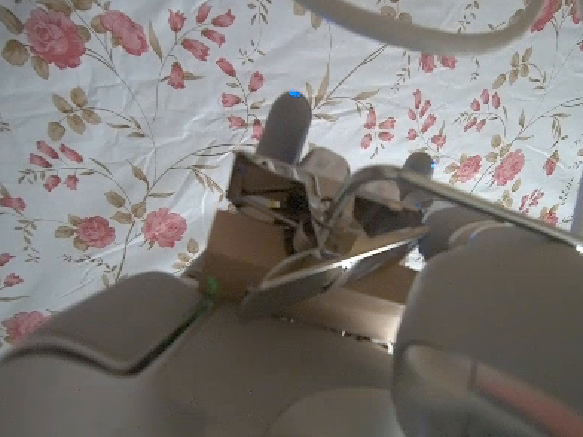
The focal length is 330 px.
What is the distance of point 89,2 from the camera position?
1.152ft

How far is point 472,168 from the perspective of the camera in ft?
1.858

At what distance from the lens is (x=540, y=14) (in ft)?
1.521

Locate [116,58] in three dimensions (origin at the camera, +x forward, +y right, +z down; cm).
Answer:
(37.8, -18.1, -15.3)

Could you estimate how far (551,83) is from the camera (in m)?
0.525

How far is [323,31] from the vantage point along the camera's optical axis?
0.411 m

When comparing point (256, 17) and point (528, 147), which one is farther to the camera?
point (528, 147)

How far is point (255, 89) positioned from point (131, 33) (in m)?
0.134

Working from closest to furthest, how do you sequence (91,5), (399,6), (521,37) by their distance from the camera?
(91,5), (399,6), (521,37)

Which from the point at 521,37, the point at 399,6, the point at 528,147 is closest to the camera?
the point at 399,6

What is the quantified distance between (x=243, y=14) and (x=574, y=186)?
733 mm

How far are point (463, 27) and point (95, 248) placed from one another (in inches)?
22.46

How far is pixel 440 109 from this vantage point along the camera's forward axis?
0.497 meters

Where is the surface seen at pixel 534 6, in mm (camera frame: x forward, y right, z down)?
(442, 332, -265)

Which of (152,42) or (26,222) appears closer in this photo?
(152,42)

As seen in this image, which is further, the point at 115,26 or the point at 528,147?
the point at 528,147

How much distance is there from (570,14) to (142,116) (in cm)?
61.4

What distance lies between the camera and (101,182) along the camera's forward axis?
0.432 metres

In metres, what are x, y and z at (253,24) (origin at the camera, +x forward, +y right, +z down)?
(0.391, -0.040, -0.199)

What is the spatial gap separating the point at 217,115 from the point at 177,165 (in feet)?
0.262

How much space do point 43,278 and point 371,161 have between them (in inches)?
19.13

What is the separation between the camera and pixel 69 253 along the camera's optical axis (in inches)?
18.28

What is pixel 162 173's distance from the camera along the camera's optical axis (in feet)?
1.457
